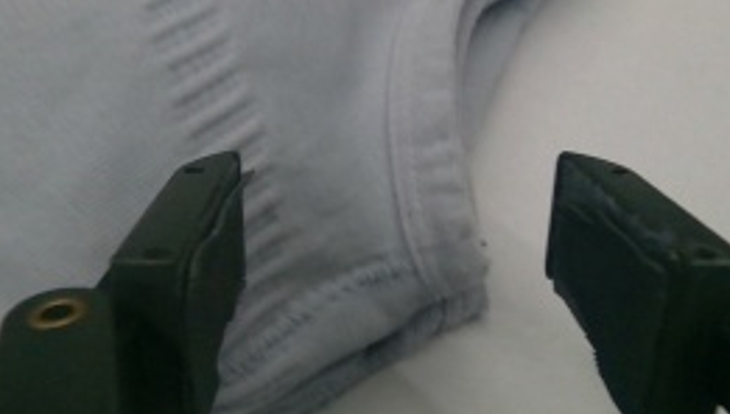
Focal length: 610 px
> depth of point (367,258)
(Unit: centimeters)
about 11 centimetres
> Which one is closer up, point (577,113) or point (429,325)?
point (429,325)
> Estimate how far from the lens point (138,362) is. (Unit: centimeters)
about 7 centimetres
